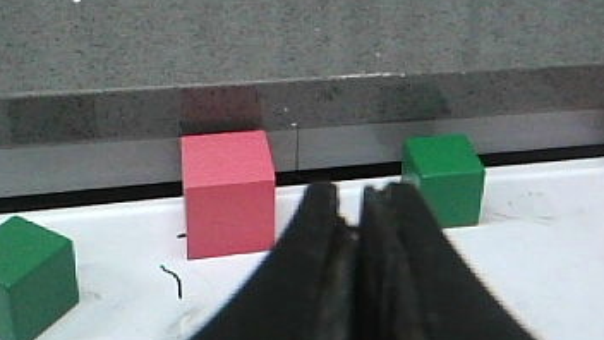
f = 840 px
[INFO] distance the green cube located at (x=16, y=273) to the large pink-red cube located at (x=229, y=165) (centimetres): 14.4
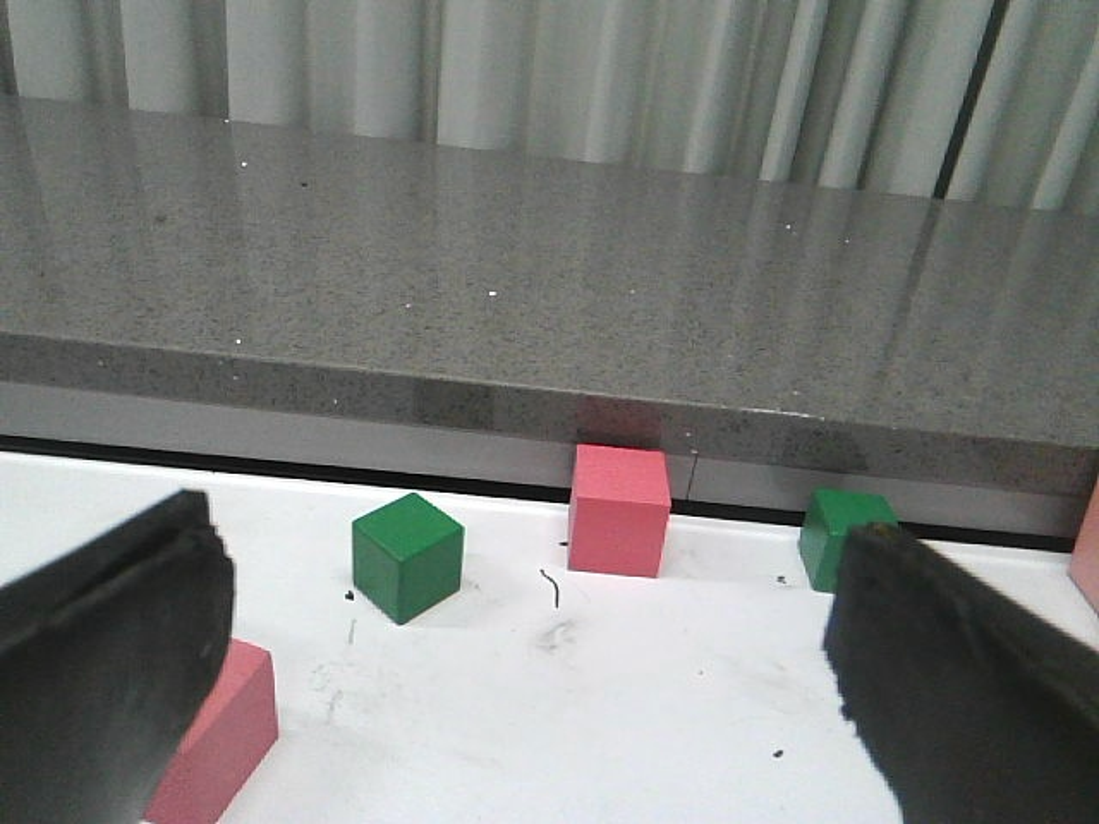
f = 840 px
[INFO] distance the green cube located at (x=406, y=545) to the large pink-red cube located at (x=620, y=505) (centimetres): 13.2
